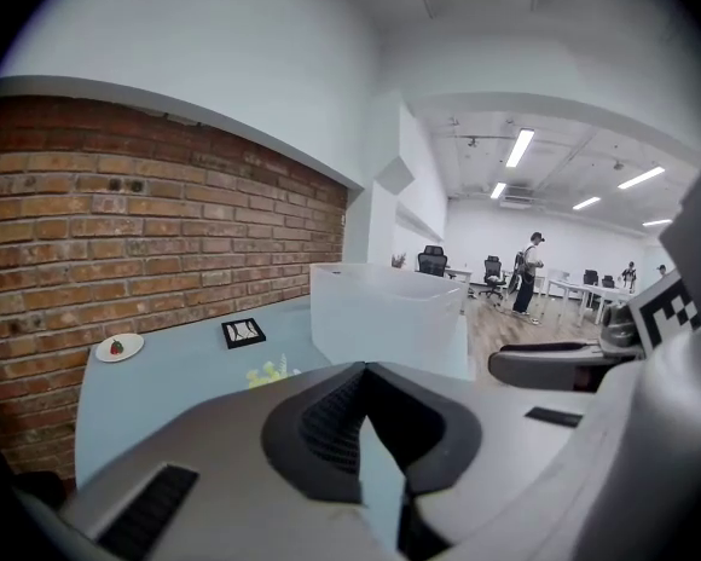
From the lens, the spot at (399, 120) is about 857mm away.
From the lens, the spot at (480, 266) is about 4652mm away.
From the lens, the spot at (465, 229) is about 4736mm away.
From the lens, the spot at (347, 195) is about 1116mm away.
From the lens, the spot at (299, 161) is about 704mm away.
